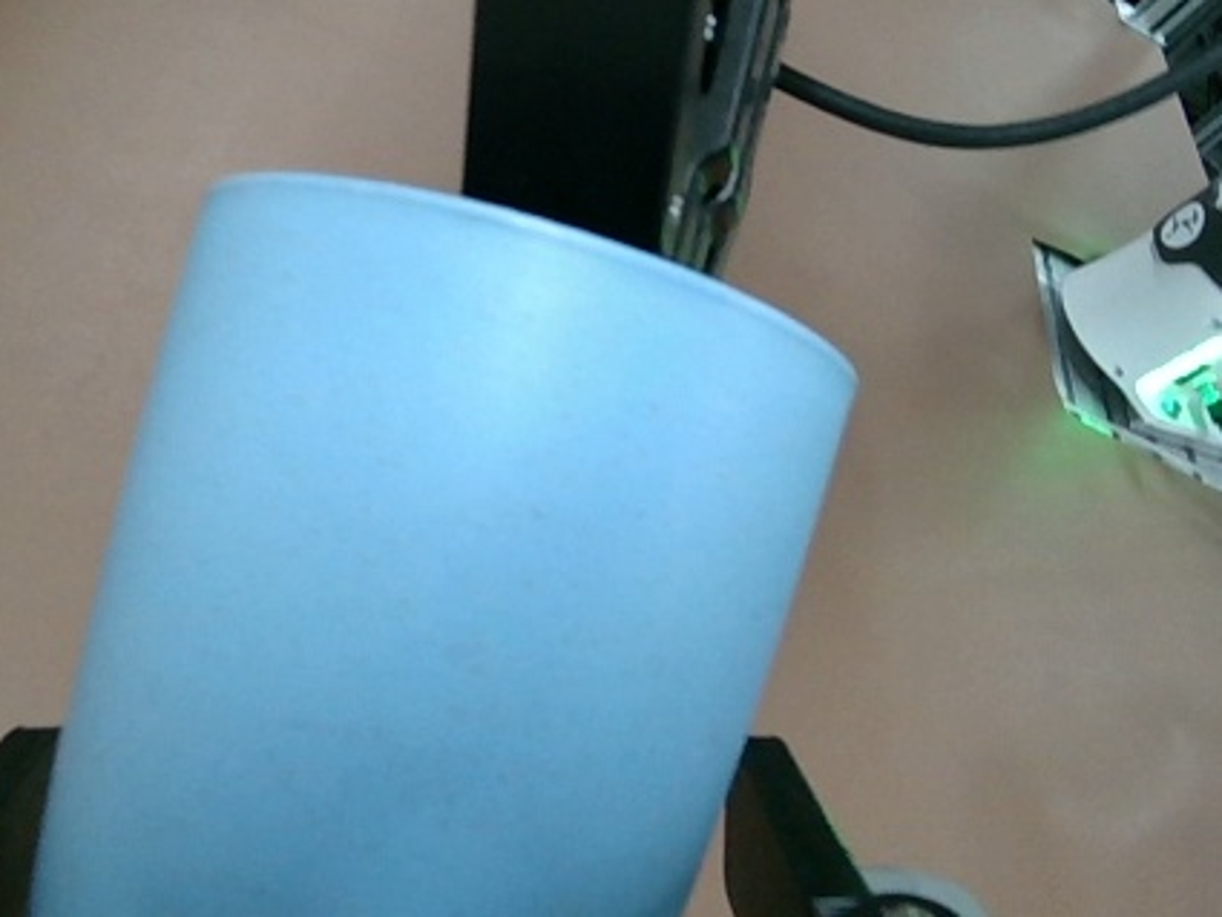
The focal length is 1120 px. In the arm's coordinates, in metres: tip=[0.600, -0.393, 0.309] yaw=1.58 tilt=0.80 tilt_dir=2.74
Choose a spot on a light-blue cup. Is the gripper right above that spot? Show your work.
Light-blue cup: pixel (472, 492)
Spot straight below the gripper: (401, 752)
Gap right in the image: about -0.017 m (as if seen from straight overhead; perspective puts the point's pixel right of the landing spot)
Gap up in the image: about 0.004 m
Image right, in the arm's axes = (cos(yaw), sin(yaw)) = (cos(1.58), sin(1.58)) = (-0.009, 1.000)
Image up, in the arm's axes = (-sin(yaw), cos(yaw)) = (-1.000, -0.009)
Move = gap right * image right + gap up * image up = -0.017 * (-0.009, 1.000) + 0.004 * (-1.000, -0.009) = (-0.004, -0.017) m
Goal = tip + move = (0.600, -0.393) + (-0.004, -0.017) = (0.596, -0.410) m
Length of the move = sqrt((-0.004)^2 + (-0.017)^2) = 0.017 m
Lined up (within 0.02 m)? 0.017 < 0.02, so yes
